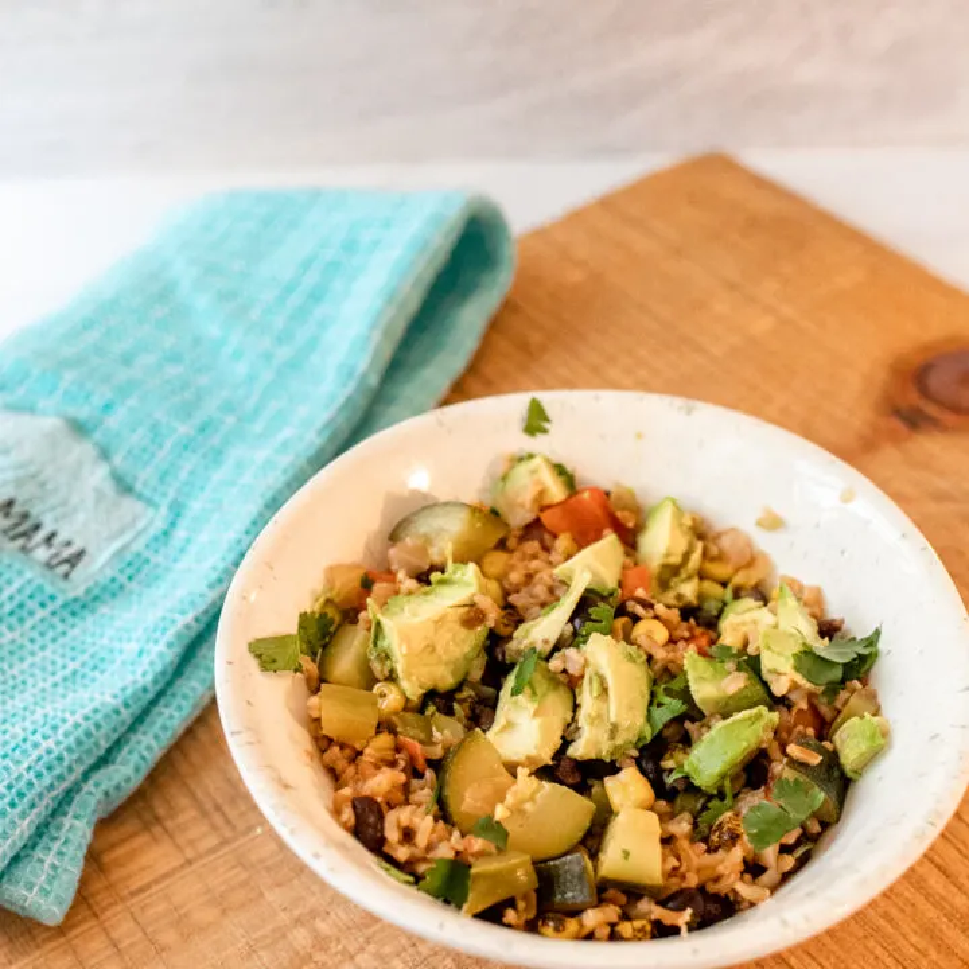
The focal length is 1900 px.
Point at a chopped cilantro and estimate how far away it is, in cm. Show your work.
Position in the image: (781, 812)
Opposite edges: (747, 839), (813, 786)
Size in the image = sqrt((813 - 747)**2 + (839 - 786)**2) = 85 px
True size ~ 1.6 cm
Depth = focal length * true size / size in the image = 1900 * 1.6 / 85 = 35.8 cm
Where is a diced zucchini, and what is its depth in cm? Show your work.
Position in the image: (451, 532)
Opposite edges: (392, 529), (506, 533)
Size in the image = sqrt((506 - 392)**2 + (533 - 529)**2) = 114 px
True size ~ 2.6 cm
Depth = focal length * true size / size in the image = 1900 * 2.6 / 114 = 43.3 cm
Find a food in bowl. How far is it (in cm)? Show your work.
Position in the image: (583, 707)
Opposite edges: (249, 648), (868, 761)
Size in the image = sqrt((868 - 249)**2 + (761 - 648)**2) = 629 px
True size ~ 12.9 cm
Depth = focal length * true size / size in the image = 1900 * 12.9 / 629 = 39.0 cm
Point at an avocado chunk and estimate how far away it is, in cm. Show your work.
Position in the image: (429, 633)
Opposite edges: (395, 677), (479, 569)
Size in the image = sqrt((479 - 395)**2 + (677 - 569)**2) = 137 px
True size ~ 2.8 cm
Depth = focal length * true size / size in the image = 1900 * 2.8 / 137 = 38.8 cm
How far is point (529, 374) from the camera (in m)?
0.540
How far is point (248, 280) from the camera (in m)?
0.538
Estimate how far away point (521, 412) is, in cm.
44.7
